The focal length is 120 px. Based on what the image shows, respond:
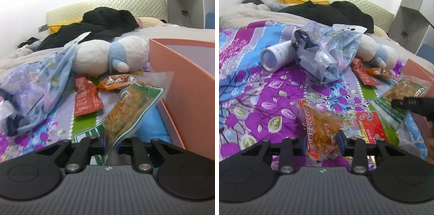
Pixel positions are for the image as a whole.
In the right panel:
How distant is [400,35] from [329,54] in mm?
2293

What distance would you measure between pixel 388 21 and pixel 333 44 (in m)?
1.947

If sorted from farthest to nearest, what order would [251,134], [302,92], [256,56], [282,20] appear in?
1. [282,20]
2. [256,56]
3. [302,92]
4. [251,134]

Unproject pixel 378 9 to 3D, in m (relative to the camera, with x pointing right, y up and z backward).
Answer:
(0.811, 1.486, -1.323)

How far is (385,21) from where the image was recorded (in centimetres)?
146.5

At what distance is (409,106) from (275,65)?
26.6cm

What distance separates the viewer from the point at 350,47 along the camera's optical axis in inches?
12.74

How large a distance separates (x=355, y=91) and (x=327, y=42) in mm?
154

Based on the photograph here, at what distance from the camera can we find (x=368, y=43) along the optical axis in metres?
0.348

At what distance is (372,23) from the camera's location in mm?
702

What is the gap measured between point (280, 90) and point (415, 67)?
0.370m

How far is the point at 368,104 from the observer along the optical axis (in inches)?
10.21

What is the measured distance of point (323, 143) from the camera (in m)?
0.139

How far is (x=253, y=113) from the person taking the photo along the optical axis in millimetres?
152

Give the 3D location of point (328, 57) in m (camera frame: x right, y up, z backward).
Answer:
(0.003, 0.084, -0.198)

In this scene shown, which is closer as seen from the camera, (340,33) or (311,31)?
(311,31)

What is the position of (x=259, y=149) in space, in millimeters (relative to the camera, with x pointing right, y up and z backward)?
(-51, -33, -81)

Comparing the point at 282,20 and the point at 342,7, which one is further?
the point at 342,7

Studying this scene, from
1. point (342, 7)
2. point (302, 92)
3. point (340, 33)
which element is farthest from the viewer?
point (342, 7)

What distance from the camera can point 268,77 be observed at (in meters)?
0.223

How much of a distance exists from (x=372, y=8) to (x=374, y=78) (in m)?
1.762

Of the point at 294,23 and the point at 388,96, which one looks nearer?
the point at 388,96

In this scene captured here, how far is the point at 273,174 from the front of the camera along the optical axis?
0.052 metres
